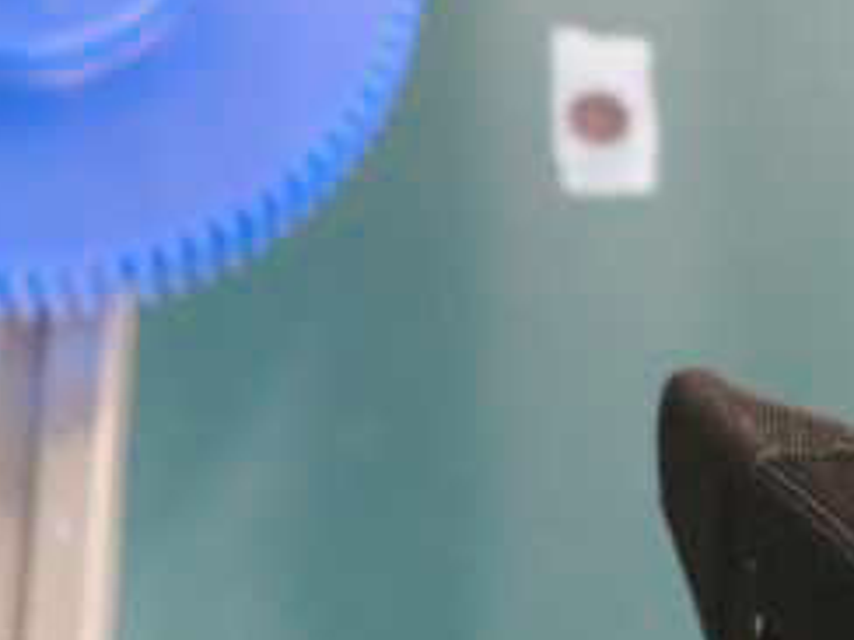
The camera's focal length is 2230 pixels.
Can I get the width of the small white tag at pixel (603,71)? Edge to edge, the small white tag at pixel (603,71) spans 1.8 centimetres.
